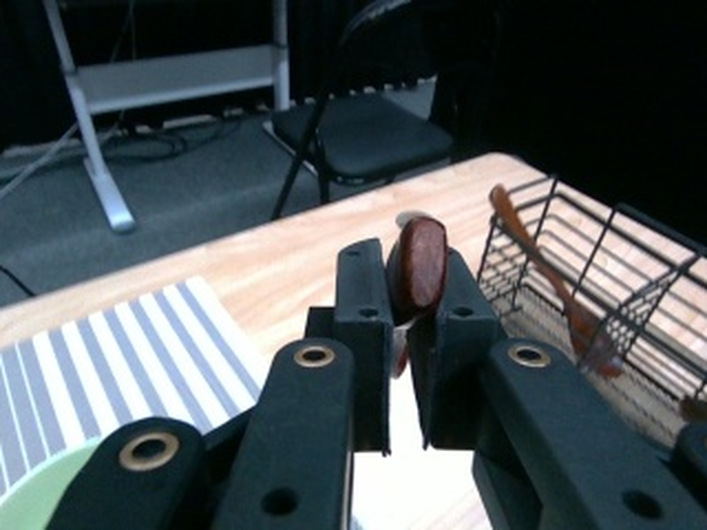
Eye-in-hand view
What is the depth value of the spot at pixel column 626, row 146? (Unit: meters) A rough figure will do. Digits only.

1.5

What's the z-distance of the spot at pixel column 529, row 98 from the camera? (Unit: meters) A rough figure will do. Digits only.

1.8

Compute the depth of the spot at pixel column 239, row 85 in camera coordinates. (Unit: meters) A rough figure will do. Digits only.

1.9

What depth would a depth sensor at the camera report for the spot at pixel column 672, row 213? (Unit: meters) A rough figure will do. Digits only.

1.4

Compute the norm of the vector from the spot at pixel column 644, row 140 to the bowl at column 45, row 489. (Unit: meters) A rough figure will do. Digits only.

1.7

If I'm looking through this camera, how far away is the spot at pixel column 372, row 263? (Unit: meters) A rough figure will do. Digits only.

0.1

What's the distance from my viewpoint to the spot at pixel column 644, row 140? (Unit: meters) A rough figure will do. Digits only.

1.4

